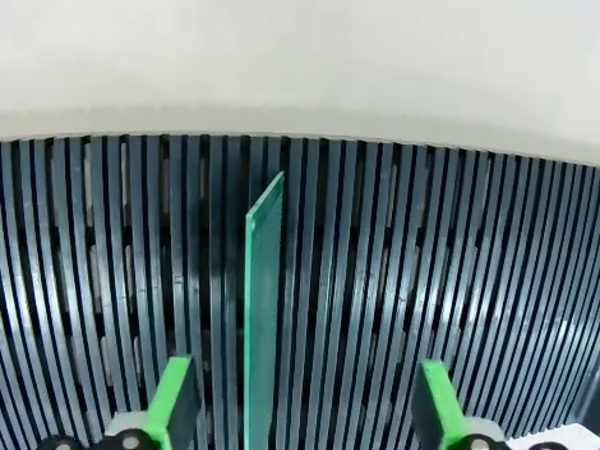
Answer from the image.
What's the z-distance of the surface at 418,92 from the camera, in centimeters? 20.5cm
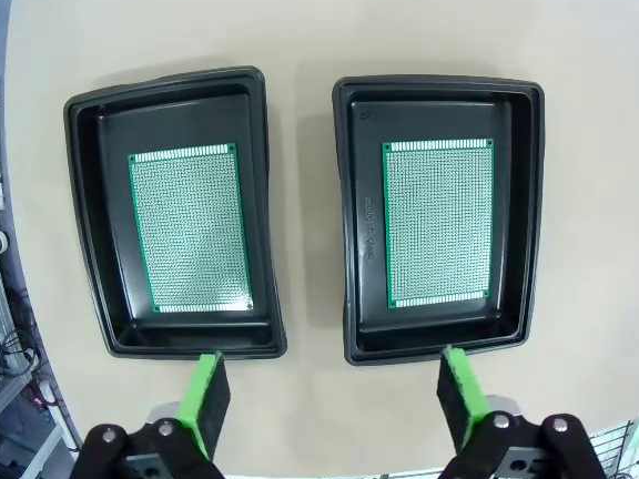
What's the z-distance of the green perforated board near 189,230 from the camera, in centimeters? 27.0cm
